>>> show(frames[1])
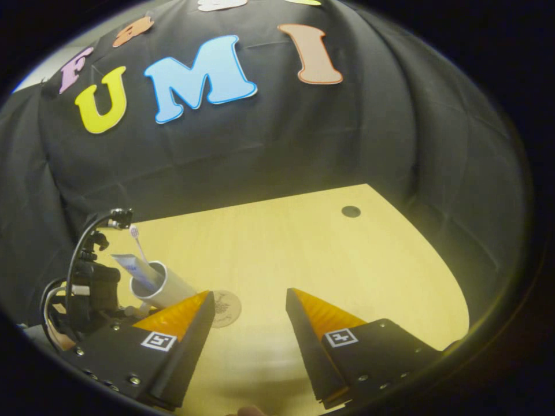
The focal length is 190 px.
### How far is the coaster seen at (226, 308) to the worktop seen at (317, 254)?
21.7 centimeters

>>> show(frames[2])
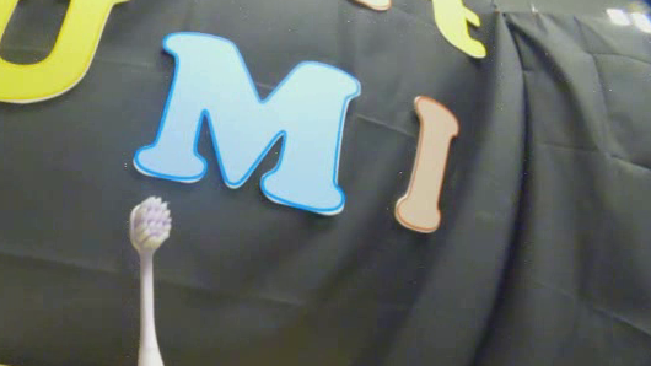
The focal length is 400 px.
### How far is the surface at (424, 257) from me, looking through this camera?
82.5 centimeters

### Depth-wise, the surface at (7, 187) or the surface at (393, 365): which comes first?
the surface at (7, 187)

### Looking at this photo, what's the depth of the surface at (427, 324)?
80.5 centimeters

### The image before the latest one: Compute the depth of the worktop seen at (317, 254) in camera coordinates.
37.5 centimeters

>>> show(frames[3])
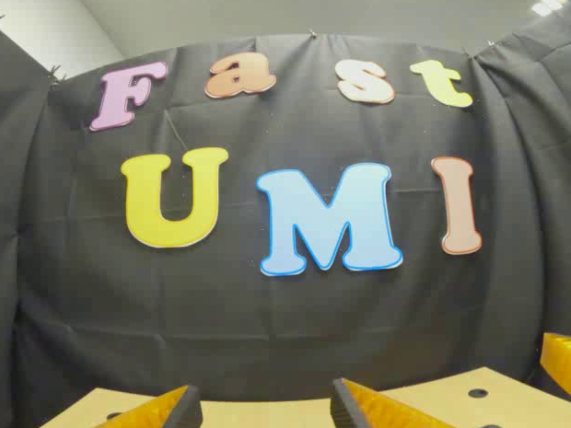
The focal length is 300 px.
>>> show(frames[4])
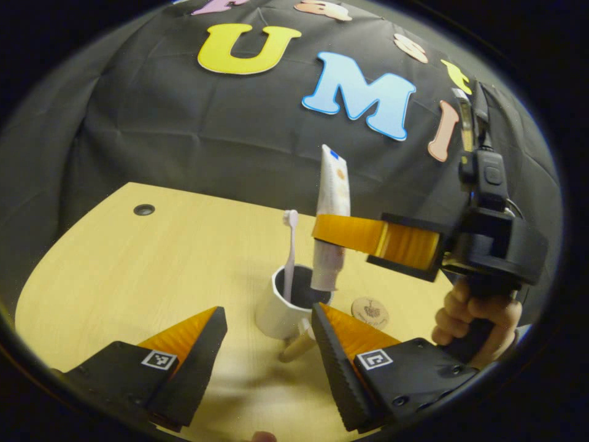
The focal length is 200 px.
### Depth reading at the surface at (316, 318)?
12.2 centimeters

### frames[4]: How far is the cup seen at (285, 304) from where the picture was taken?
21.9 centimeters

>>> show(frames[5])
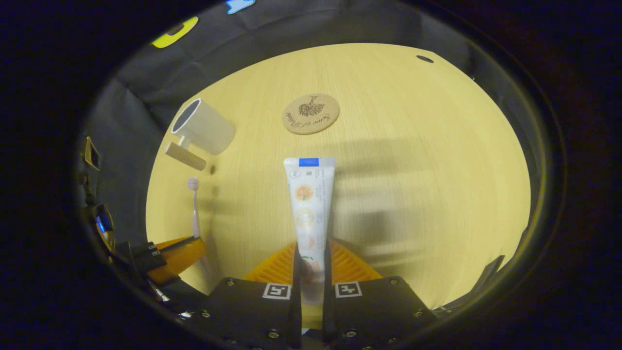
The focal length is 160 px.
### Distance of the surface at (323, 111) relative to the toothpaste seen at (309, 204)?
16.5 centimeters

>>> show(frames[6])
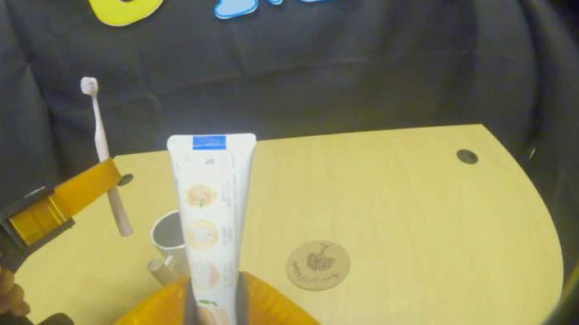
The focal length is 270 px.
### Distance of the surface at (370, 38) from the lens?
52.7 centimeters

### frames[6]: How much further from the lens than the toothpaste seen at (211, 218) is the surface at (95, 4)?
39.8 centimeters

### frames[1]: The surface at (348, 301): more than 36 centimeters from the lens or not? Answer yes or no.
no

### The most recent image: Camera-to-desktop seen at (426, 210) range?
40.0 centimeters

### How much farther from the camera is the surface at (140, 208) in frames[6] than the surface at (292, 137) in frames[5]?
28.2 centimeters

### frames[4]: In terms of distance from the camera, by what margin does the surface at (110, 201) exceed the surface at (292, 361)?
14.5 centimeters

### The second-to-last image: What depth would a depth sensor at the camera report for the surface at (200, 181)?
24.3 centimeters

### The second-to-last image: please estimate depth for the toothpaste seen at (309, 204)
10.7 centimeters

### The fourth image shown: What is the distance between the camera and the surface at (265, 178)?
66.8 centimeters

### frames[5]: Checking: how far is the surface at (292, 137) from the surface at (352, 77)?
18.0 centimeters

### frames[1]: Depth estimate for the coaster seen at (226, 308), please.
27.0 centimeters

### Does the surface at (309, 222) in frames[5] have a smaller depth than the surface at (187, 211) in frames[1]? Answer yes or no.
yes

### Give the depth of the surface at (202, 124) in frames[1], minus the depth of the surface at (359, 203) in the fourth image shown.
-27.1 centimeters

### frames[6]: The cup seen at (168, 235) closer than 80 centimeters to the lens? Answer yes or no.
yes

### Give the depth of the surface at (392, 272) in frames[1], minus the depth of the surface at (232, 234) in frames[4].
-15.4 centimeters

